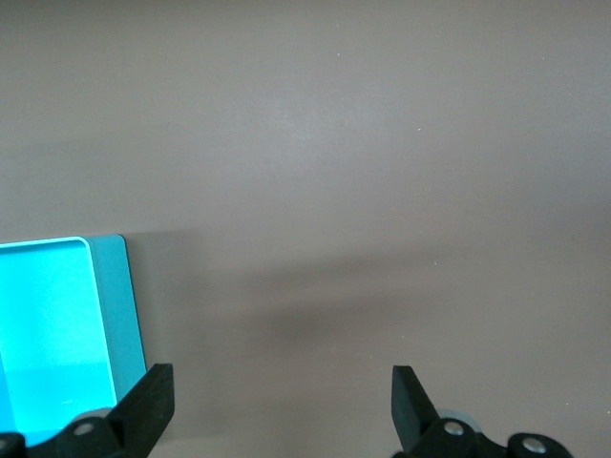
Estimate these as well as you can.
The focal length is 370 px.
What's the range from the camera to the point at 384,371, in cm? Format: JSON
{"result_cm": 57.1}
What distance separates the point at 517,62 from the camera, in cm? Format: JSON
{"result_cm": 50.0}
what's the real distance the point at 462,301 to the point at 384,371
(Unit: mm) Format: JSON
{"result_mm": 161}
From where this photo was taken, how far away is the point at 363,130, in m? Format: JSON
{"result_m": 0.511}
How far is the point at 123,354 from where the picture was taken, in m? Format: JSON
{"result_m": 0.502}
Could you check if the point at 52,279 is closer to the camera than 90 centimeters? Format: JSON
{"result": true}
